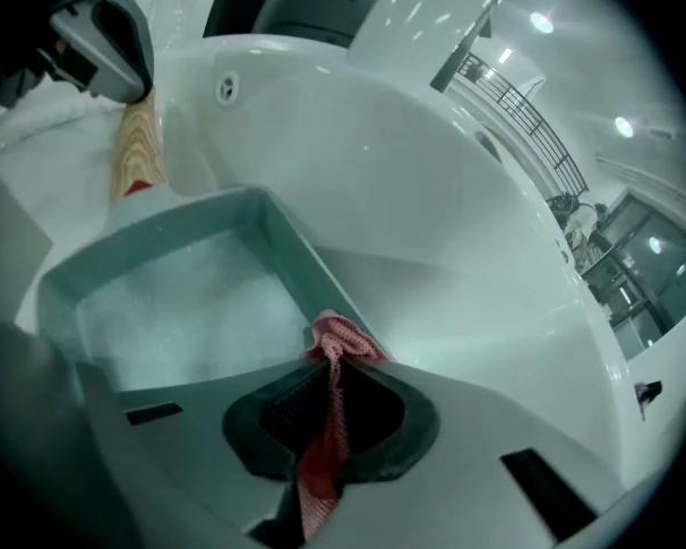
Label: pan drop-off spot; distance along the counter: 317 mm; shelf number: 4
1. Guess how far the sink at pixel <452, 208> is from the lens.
About 7 cm.
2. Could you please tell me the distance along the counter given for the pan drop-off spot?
The distance given for the pan drop-off spot is 317 mm.
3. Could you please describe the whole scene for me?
A wrist or gripper camera looks down into a glossy white basin, where a square pan with a wood-look handle is being held by a gripper at the upper left. A pink mesh cloth or scrubber is held in the nearer gripper and touches the edge of the pan. In the background there is a bright room with ceiling lights and a dark railing.
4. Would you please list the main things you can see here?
I can see a square pan with a wood-look handle, a pink mesh scrubber, a white basin, gripper parts, ceiling lights and a dark railing.
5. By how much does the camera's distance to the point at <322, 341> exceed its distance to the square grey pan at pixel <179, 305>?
About 4 cm.
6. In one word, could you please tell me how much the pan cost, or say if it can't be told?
Unknown
